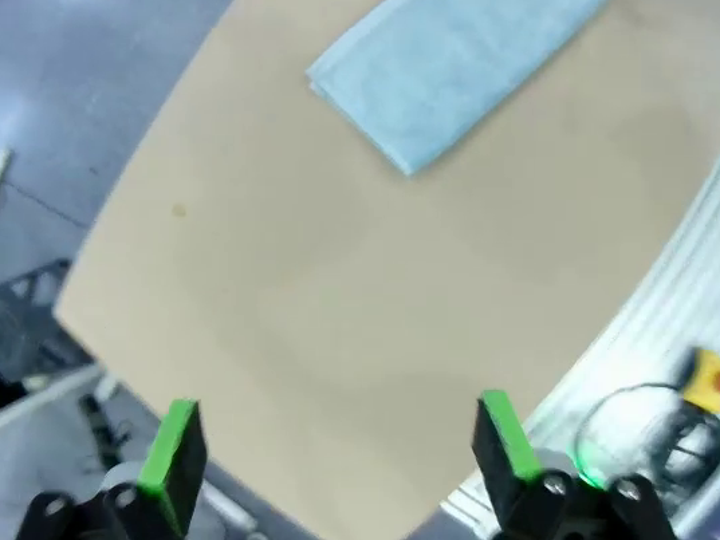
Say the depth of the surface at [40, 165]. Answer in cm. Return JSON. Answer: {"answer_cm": 159.2}
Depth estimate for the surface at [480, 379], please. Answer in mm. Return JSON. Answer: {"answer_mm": 546}
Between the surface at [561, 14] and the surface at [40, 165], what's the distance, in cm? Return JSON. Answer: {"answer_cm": 186.1}
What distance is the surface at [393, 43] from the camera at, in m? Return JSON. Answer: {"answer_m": 0.511}
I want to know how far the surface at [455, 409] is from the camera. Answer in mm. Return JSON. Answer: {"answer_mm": 555}
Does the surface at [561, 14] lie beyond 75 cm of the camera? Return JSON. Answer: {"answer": false}
